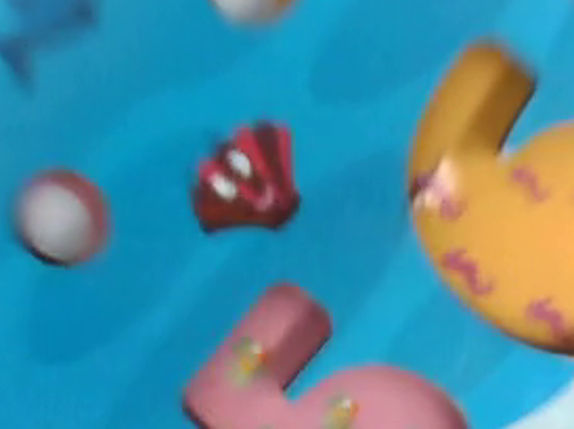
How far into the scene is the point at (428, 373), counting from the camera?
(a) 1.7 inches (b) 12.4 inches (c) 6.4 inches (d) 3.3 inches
c
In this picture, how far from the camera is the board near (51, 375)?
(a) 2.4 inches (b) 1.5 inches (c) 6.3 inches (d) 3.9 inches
c
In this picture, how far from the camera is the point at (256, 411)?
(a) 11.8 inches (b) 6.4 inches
b
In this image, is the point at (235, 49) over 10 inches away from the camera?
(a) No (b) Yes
a
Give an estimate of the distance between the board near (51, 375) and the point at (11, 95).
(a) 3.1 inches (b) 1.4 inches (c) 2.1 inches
b
